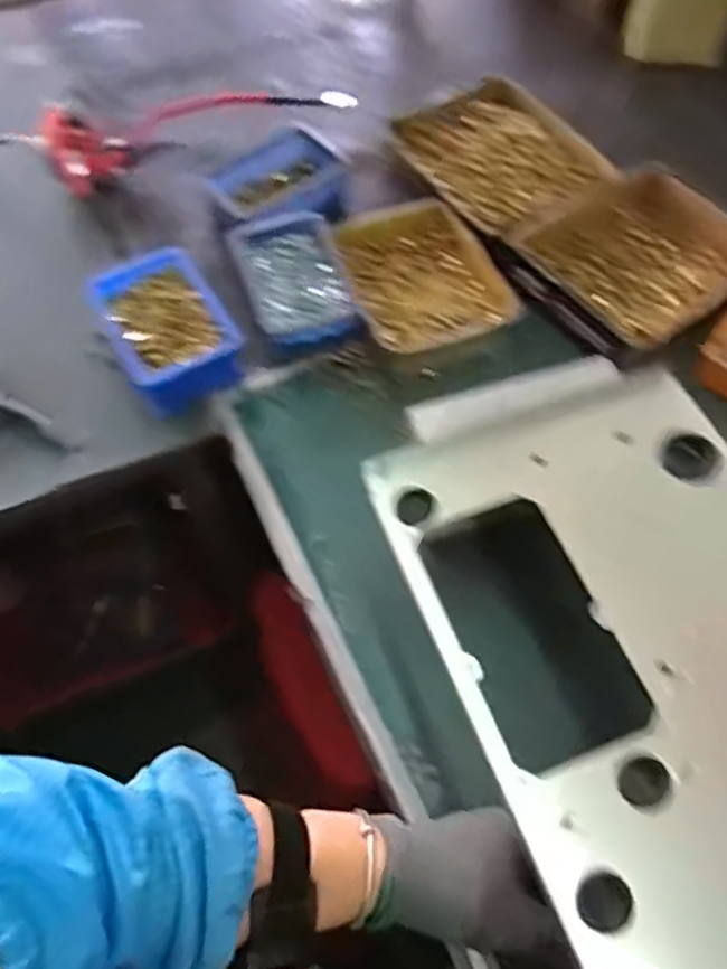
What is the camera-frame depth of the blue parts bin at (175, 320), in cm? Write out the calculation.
Edges: (134, 258), (205, 397)
Real span across the view ≈ 15.0 cm
Apparent span = √((205 - 134)² + (397 - 258)²) = 156 px
Focal length ≈ 740 px
Depth = focal length · real span / apparent span = 740 · 15.0 / 156 = 71.2 cm
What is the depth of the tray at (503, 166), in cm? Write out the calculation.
Edges: (390, 125), (615, 173)
Real span across the view ≈ 24.9 cm
Apparent span = √((615 - 390)² + (173 - 125)²) = 230 px
Depth = focal length · real span / apparent span = 740 · 24.9 / 230 = 80.1 cm
